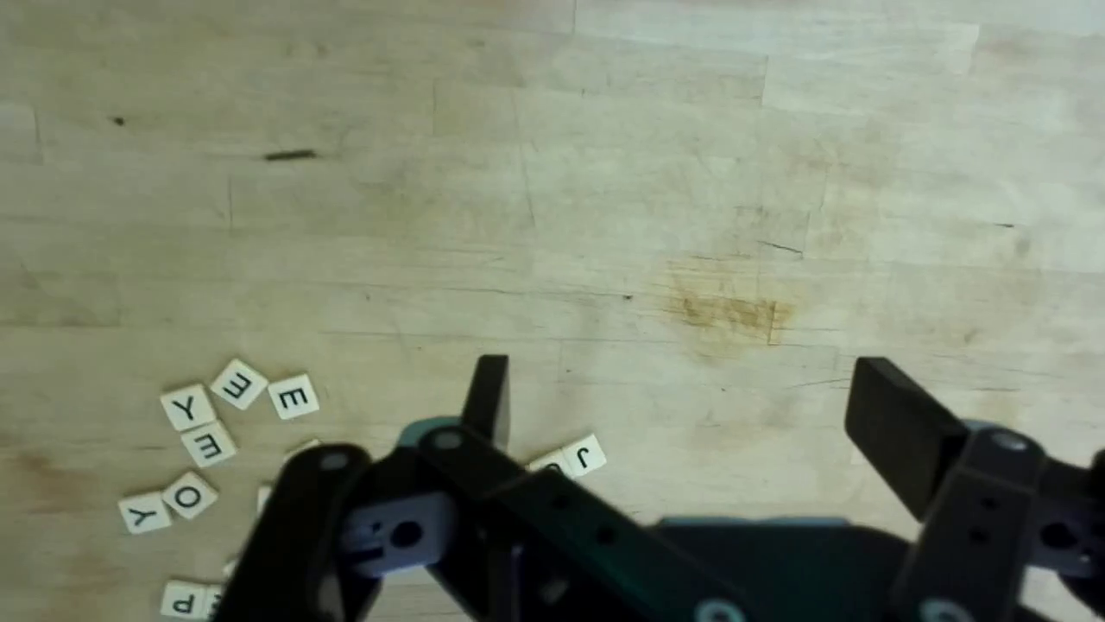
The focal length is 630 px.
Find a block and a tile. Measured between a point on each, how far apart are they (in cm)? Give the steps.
Block: pixel (239, 383), depth: about 29.2 cm
Tile: pixel (186, 403), depth: about 29.0 cm
Offset in the image plane: about 2.5 cm
Depth offset = 29.2 - 29.0 = 0.2 cm
Straight-line distance = sqrt(offset in the image plane^2 + depth offset^2) = sqrt(2.5^2 + 0.2^2) = 2.5 cm
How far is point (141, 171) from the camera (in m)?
0.267
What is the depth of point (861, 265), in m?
0.325
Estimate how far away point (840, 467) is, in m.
0.356
